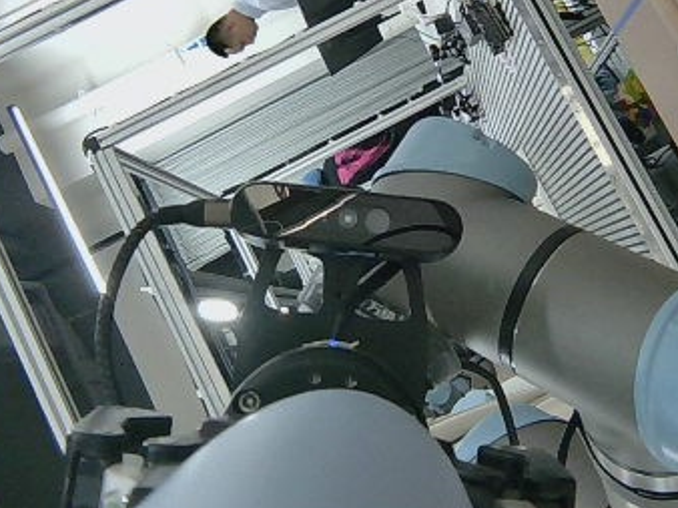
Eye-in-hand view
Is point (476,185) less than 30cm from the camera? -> no
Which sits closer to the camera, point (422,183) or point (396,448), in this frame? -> point (396,448)
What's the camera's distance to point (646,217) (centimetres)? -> 183.9
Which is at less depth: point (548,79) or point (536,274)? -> point (536,274)
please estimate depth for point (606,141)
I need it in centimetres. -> 185.2
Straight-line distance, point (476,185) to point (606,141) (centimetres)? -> 145.9
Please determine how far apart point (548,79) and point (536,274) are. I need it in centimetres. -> 156.5
